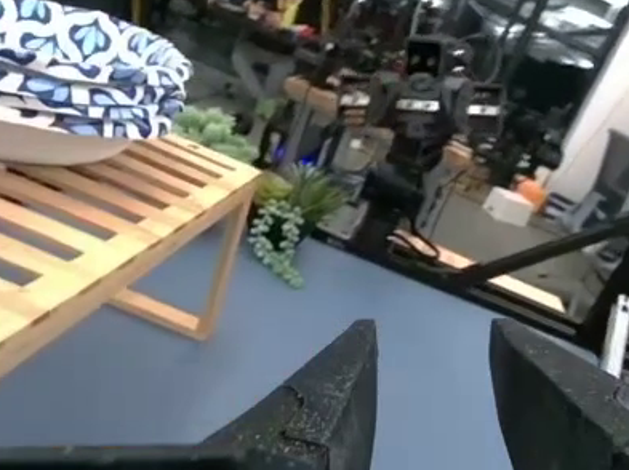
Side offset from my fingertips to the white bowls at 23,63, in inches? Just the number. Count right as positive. -7.3
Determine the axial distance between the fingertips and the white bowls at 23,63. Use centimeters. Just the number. 16.4
